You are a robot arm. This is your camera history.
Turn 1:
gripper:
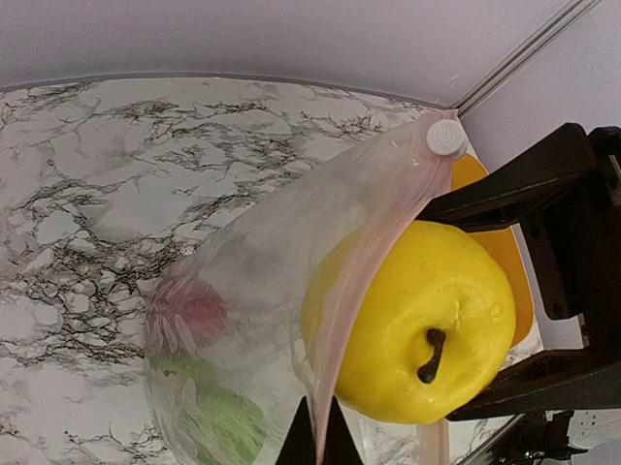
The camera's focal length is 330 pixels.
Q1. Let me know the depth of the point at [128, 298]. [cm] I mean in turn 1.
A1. 31.9 cm

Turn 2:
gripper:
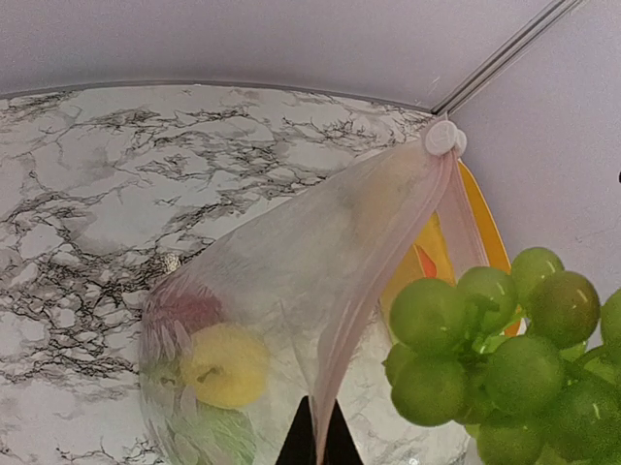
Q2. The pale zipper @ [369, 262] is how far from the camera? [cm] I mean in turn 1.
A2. 8.5 cm

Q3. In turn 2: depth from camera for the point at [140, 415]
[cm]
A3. 27.7 cm

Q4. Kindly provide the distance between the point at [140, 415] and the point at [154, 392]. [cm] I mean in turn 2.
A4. 3.1 cm

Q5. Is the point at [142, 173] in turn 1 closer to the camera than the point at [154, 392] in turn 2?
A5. no

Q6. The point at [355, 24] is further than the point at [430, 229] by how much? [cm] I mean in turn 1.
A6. 37.8 cm

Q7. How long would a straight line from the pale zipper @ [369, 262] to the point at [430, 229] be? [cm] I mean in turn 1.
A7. 2.5 cm

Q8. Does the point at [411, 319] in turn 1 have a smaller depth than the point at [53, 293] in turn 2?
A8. yes

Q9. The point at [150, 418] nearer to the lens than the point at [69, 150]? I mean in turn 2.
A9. yes

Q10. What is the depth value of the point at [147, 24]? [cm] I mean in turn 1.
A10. 36.2 cm

